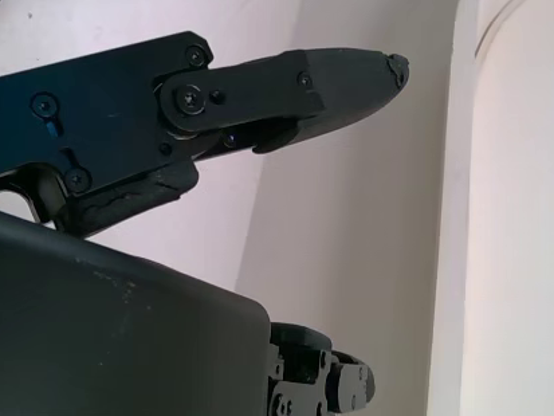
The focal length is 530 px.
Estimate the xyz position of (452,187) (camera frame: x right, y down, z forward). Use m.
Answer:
(0.263, -0.032, 0.819)

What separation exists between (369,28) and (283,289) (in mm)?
604

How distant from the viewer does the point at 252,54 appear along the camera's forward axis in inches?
26.42

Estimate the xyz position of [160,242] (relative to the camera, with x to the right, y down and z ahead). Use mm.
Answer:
(-111, 32, 495)

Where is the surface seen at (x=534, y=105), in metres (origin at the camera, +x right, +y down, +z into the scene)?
(0.466, -0.188, 0.988)

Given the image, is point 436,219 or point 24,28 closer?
point 24,28

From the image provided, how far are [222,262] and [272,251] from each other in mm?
430

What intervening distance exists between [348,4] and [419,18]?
0.168m

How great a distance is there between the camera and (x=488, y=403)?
2.809 ft

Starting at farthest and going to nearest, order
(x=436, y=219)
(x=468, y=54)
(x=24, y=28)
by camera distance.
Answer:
(x=436, y=219) > (x=468, y=54) > (x=24, y=28)

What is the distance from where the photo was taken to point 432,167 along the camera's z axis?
1.038 metres

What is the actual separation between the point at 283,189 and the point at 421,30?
0.453 metres

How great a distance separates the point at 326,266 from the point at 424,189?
0.775 feet

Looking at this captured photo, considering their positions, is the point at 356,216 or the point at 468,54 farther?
the point at 356,216

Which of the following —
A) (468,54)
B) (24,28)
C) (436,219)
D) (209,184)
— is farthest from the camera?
(436,219)

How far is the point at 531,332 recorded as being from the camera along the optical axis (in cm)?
86.8

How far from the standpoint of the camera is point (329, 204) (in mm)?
1082

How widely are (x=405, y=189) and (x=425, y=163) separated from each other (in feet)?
0.214

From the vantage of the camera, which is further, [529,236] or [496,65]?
[496,65]

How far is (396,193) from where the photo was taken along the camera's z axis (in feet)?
3.431

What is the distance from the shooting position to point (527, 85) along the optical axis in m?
1.004

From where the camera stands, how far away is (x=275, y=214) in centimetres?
110.8

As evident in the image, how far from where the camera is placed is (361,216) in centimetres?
105.4
